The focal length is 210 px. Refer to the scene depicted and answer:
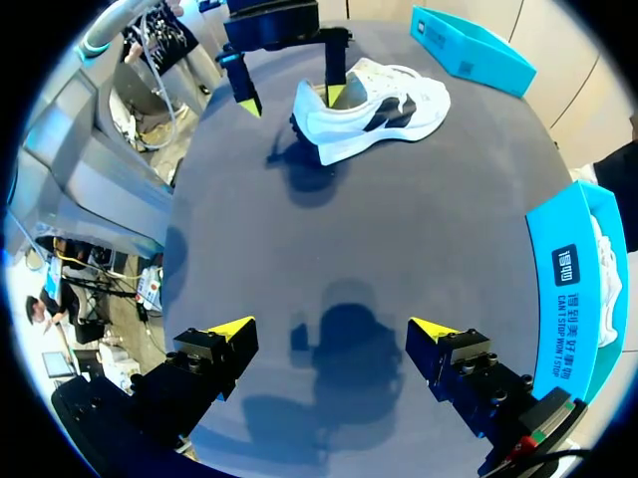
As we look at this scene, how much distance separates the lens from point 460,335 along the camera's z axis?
7.6cm

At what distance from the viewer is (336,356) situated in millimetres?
231

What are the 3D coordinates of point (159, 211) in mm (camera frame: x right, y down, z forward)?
(-592, -114, 528)

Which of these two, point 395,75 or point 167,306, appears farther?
point 167,306

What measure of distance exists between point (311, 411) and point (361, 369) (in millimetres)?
93

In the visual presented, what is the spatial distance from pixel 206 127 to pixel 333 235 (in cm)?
38.6

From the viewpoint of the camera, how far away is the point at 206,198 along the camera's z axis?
30.2cm

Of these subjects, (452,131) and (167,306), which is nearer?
(167,306)

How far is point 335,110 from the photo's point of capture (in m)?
0.216

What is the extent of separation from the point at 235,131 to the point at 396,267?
376 millimetres

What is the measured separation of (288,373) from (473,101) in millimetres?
639

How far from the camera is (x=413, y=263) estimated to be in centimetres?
25.1

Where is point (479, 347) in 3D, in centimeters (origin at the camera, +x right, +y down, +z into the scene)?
(6.1, 4.3, 6.4)

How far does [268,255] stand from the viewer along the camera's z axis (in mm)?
269

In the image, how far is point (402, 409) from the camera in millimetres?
203

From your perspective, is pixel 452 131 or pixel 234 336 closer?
pixel 234 336

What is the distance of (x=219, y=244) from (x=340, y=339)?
21.5 centimetres

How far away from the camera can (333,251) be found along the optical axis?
26.3cm

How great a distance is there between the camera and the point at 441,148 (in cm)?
28.9

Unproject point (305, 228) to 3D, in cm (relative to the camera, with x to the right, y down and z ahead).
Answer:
(-3.5, -2.2, 27.3)

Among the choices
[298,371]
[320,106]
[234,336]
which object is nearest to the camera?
[234,336]

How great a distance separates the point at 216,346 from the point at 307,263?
0.195m

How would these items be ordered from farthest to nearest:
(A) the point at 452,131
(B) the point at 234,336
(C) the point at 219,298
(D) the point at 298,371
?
(A) the point at 452,131 → (C) the point at 219,298 → (D) the point at 298,371 → (B) the point at 234,336
